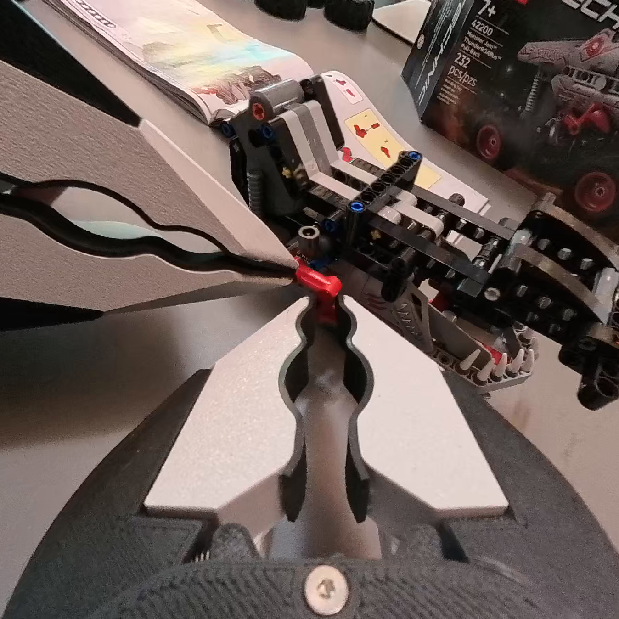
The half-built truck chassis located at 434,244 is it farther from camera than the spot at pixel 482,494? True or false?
True
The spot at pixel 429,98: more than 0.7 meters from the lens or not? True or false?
False
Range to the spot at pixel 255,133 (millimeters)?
161
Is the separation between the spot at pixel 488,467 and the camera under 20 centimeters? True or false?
True
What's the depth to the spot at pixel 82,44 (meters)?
0.31
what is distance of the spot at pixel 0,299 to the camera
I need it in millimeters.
112
